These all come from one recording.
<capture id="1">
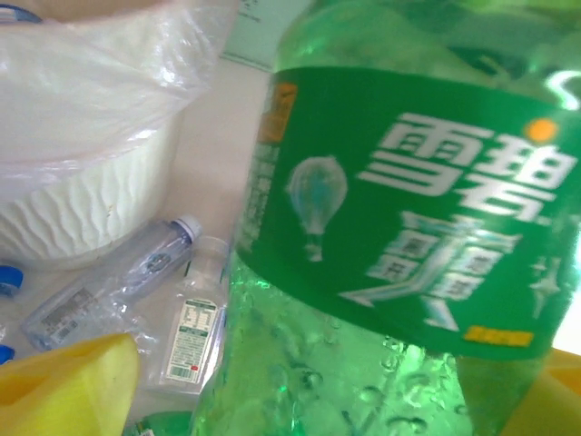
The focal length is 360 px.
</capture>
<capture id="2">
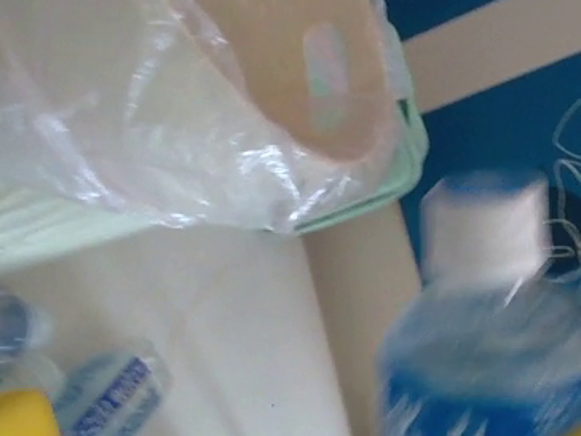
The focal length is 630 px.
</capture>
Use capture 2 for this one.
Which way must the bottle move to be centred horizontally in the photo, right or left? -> right
